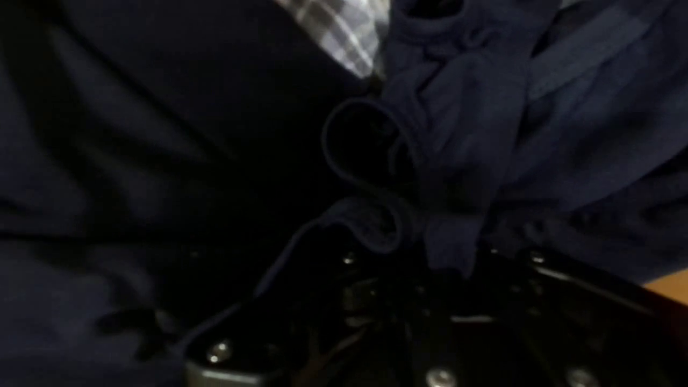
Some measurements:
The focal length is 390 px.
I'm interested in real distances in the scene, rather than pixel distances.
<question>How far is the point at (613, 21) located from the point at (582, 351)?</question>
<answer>About 0.098 metres apart.</answer>
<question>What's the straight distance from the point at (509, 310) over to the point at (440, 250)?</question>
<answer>That's roughly 0.027 metres.</answer>
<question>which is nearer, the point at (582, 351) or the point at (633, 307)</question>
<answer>Going with the point at (582, 351).</answer>
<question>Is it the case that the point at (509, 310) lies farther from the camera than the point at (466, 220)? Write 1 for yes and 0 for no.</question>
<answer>0</answer>
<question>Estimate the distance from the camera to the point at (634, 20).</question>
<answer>0.117 metres from the camera.</answer>
